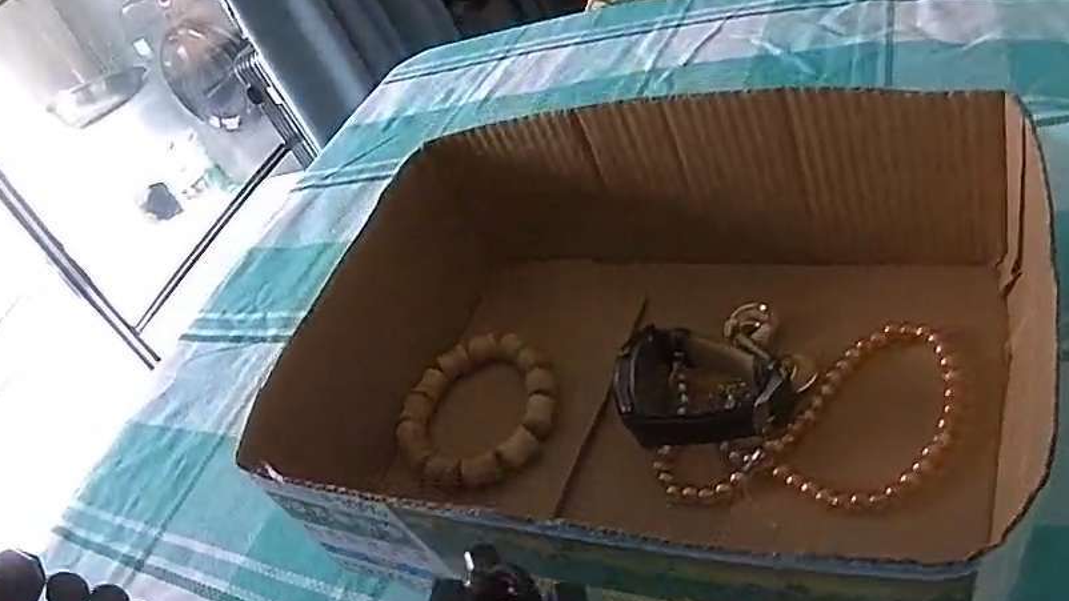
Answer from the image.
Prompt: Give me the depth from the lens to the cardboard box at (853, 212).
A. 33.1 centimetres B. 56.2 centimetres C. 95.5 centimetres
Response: A. 33.1 centimetres

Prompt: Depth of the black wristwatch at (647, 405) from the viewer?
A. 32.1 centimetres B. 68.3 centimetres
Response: A. 32.1 centimetres

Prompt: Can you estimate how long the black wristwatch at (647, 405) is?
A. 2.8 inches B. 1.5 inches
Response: A. 2.8 inches

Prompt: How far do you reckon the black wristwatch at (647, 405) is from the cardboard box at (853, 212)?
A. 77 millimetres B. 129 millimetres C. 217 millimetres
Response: B. 129 millimetres

